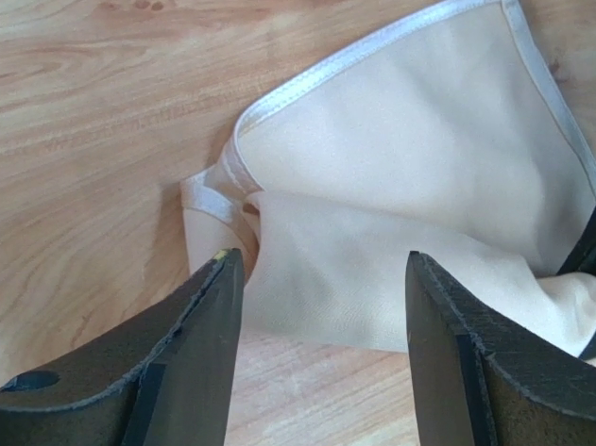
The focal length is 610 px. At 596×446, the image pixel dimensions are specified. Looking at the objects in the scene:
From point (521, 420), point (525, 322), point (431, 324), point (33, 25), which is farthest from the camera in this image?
point (525, 322)

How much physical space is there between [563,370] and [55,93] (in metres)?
0.176

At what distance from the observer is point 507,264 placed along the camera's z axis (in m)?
0.228

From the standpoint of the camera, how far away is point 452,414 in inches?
3.74

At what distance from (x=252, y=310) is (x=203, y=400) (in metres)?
0.099

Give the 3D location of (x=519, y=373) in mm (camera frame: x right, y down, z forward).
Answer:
(29, 19, 78)

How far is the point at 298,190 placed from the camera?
0.232 metres

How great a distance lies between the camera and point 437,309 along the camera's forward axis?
10.8 cm

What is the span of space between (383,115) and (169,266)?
0.347 feet

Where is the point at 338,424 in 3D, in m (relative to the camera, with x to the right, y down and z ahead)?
(0.015, 0.075, 0.232)

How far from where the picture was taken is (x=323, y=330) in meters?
0.209

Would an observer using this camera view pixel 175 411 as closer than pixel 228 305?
Yes

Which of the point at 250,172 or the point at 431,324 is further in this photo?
the point at 250,172

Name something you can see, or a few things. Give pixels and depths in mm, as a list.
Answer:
- napkin [423,173]: 257 mm

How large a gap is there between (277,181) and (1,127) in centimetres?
9.3

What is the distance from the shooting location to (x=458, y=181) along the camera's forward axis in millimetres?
264

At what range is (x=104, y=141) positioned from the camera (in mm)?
205

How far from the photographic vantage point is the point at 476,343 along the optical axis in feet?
0.297
